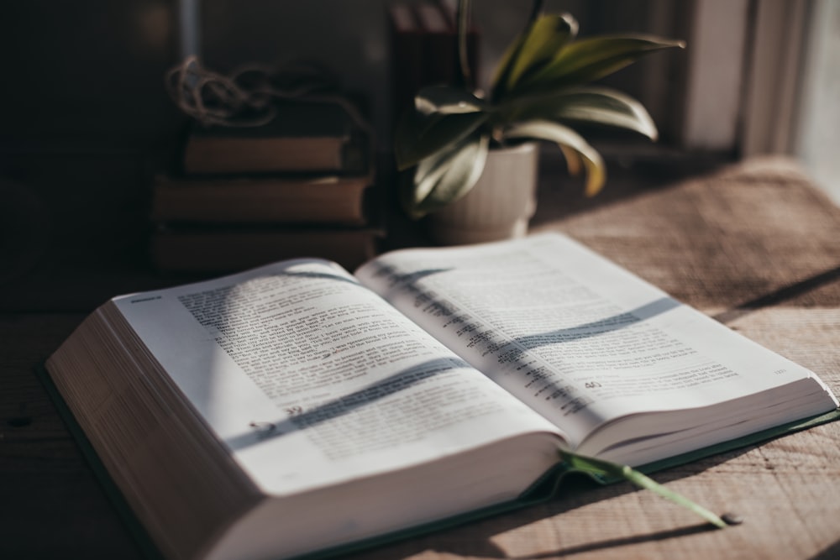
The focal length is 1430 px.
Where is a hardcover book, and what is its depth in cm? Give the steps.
Pixel: (264, 200)
Opposite edges: (153, 200), (368, 200)
Size in pixels = 368 - 153 = 215 px
Real size ≈ 16.1 cm
Distance from the camera = focal length · real size / size in pixels = 1430 · 16.1 / 215 = 107.1 cm
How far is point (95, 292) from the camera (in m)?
1.050
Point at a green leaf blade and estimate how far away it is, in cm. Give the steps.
Pixel: (594, 60)
Opposite edges: (518, 84), (683, 42)
Size in pixels = √((683 - 518)² + (84 - 42)²) = 170 px
Real size ≈ 13.0 cm
Distance from the camera = focal length · real size / size in pixels = 1430 · 13.0 / 170 = 109.4 cm
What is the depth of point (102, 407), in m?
0.856
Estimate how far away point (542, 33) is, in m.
1.096
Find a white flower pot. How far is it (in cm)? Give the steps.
Pixel: (492, 201)
Opposite edges: (444, 244), (538, 154)
Size in pixels = √((538 - 444)² + (244 - 154)²) = 130 px
Real size ≈ 10.2 cm
Distance from the camera = focal length · real size / size in pixels = 1430 · 10.2 / 130 = 112.2 cm
